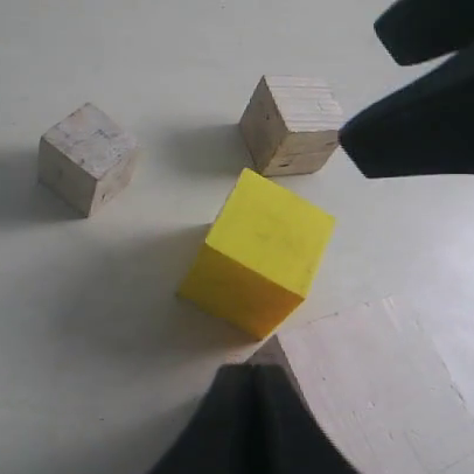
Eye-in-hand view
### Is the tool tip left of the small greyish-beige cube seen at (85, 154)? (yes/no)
No.

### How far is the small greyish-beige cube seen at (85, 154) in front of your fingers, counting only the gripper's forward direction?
20.9 centimetres.

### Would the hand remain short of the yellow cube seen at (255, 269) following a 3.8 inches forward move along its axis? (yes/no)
Yes.

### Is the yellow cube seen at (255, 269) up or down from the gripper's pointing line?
Down.

